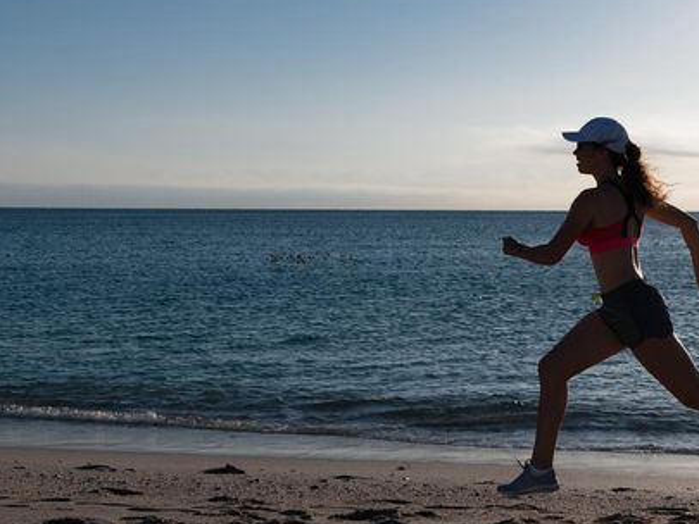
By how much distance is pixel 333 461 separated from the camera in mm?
10364

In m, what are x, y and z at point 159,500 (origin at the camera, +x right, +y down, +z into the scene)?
(-1.14, 1.43, 7.17)

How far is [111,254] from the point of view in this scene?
218ft

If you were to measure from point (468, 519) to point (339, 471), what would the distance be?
3063 mm

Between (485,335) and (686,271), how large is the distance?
3309 cm

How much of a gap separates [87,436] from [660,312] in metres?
7.71

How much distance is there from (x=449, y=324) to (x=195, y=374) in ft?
30.9

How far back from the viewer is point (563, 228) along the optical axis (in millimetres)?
5731

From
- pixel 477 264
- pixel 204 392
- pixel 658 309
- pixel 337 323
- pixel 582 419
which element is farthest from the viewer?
pixel 477 264

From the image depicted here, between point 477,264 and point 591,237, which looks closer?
point 591,237

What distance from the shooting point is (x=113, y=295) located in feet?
114

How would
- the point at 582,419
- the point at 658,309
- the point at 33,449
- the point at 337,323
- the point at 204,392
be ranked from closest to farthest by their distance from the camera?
the point at 658,309 → the point at 33,449 → the point at 582,419 → the point at 204,392 → the point at 337,323

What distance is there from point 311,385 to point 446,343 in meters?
6.00

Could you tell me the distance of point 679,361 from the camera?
5768mm

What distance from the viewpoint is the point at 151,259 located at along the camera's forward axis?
5994cm

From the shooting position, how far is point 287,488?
7.93 meters

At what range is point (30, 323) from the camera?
25.3m

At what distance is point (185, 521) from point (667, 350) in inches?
105

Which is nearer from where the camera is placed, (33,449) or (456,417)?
(33,449)

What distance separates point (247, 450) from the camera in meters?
11.2

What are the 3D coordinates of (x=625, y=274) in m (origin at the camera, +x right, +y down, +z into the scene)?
(1.35, 0.06, 5.79)

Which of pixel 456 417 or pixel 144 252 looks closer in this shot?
pixel 456 417

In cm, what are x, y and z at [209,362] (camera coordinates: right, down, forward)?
(-221, 160, 1885)
